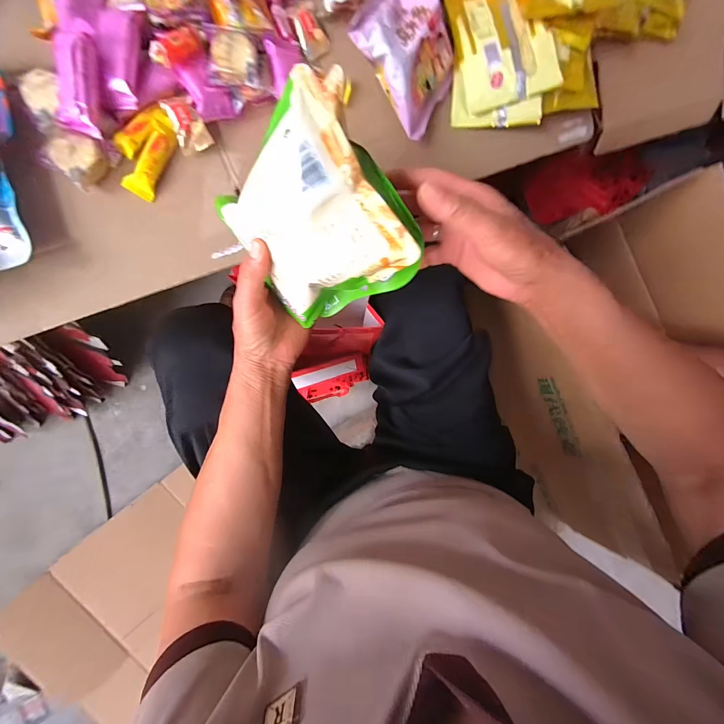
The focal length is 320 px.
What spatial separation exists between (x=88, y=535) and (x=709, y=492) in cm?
104.7

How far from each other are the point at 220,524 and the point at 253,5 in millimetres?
514

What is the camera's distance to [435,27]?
33.0 cm

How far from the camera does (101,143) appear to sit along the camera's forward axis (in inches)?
12.03

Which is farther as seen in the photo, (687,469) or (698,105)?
(698,105)

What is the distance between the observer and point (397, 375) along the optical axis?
0.40 meters

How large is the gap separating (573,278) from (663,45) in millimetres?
475

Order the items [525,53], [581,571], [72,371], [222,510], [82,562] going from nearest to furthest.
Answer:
[581,571] < [222,510] < [525,53] < [72,371] < [82,562]

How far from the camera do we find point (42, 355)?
49.1 cm

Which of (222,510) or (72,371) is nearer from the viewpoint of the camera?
(222,510)

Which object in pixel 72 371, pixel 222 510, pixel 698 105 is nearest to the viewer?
pixel 222 510

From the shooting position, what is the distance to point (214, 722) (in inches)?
6.99

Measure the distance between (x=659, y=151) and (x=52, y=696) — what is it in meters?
1.89

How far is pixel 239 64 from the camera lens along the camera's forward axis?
308 mm

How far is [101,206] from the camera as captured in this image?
323mm

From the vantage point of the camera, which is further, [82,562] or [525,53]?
[82,562]

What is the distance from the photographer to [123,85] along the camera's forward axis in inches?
11.82

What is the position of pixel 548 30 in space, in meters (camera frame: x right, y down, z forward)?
(0.208, -0.370, 0.353)

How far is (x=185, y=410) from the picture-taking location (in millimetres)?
318

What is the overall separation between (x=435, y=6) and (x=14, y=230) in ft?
1.53

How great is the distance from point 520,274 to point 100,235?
408 millimetres

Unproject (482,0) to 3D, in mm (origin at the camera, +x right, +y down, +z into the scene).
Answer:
(137, -411, 361)

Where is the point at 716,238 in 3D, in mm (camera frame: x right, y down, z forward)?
(595, -207, 531)
